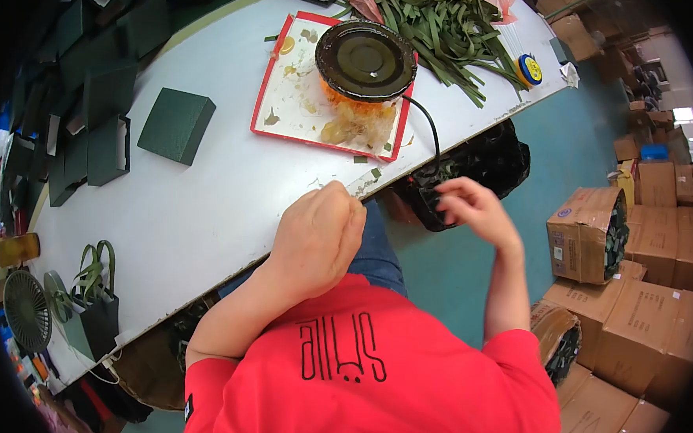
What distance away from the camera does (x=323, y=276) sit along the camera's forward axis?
0.19m

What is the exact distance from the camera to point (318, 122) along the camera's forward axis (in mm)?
301

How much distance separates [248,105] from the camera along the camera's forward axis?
11.33 inches

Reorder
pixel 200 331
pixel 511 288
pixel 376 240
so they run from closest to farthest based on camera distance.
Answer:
pixel 200 331, pixel 511 288, pixel 376 240

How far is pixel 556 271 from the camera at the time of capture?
1.24m

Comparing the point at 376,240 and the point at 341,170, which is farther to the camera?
the point at 376,240

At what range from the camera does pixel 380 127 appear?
10.66 inches

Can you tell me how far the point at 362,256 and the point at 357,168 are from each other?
0.19 meters

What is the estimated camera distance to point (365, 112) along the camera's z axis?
265 mm

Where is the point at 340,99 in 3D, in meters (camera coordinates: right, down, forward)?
(-0.008, -0.135, 0.256)

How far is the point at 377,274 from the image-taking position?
44.1 centimetres

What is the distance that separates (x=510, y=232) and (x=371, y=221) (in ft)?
0.89

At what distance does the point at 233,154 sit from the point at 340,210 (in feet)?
0.64

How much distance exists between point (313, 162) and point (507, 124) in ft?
2.58

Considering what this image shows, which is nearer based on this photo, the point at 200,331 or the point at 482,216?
the point at 200,331

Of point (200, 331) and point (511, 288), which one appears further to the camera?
point (511, 288)

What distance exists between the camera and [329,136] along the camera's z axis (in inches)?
11.30

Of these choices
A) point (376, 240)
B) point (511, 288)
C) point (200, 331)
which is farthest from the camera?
point (376, 240)

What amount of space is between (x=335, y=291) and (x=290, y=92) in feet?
0.95

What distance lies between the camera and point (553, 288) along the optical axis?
121.5 cm

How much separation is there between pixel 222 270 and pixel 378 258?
0.936 feet

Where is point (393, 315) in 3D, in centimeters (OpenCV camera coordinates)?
(5.2, 11.2, 25.5)

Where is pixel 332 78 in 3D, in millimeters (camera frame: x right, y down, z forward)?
(-16, -146, 226)
